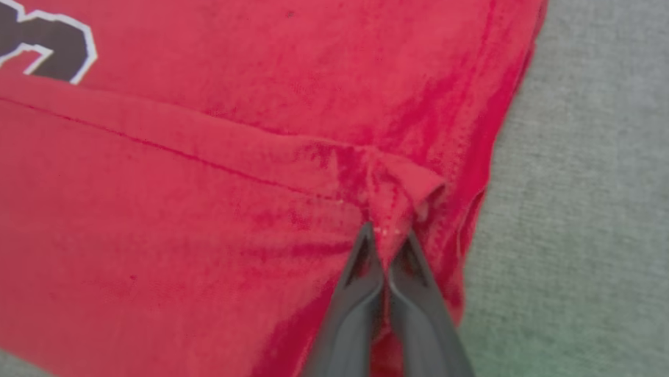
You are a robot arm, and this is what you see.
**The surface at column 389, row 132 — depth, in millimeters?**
109 mm

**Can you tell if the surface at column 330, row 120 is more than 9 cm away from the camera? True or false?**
true

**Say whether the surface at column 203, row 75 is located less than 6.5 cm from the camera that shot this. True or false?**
false

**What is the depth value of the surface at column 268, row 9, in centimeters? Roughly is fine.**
13 cm

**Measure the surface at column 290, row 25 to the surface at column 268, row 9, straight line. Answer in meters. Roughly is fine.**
0.01 m

